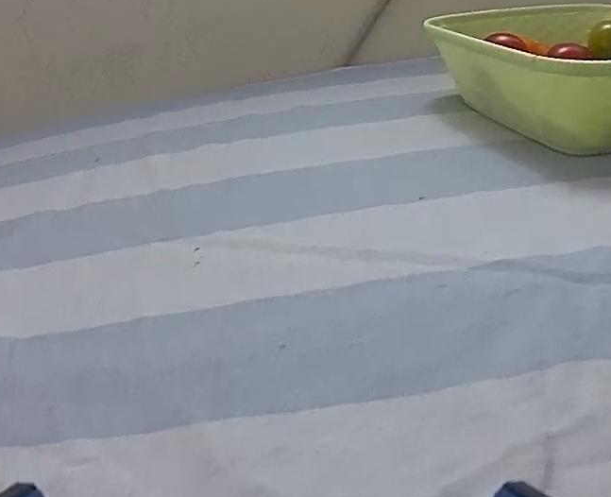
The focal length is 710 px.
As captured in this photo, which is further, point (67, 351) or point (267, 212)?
point (267, 212)

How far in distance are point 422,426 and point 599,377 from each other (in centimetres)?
6.0

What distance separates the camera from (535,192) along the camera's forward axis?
12.28 inches

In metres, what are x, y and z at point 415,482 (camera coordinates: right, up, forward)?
(0.029, -0.061, 0.178)

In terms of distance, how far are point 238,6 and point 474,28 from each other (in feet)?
0.680

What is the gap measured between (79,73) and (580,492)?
522 millimetres

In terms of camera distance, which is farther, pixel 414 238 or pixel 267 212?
pixel 267 212

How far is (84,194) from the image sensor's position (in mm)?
380

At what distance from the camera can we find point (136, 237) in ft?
1.055

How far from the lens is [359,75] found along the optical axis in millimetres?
556

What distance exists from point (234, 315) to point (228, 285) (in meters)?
0.020

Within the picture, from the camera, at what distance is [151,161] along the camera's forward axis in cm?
41.0

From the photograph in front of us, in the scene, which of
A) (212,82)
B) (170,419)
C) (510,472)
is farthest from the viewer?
(212,82)

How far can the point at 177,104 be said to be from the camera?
544 millimetres

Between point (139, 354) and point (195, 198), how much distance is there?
12.6cm

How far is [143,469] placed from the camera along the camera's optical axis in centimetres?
19.3

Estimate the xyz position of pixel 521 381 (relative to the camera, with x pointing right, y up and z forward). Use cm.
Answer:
(6.7, -4.0, 20.7)

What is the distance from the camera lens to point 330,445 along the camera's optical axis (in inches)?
7.64

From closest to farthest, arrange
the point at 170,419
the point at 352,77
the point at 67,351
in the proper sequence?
the point at 170,419, the point at 67,351, the point at 352,77

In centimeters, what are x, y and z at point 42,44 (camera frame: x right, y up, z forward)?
(-21.8, 17.6, 55.0)

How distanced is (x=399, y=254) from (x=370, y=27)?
0.367 metres

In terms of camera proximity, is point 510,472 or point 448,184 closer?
point 510,472

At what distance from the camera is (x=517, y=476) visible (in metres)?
0.175
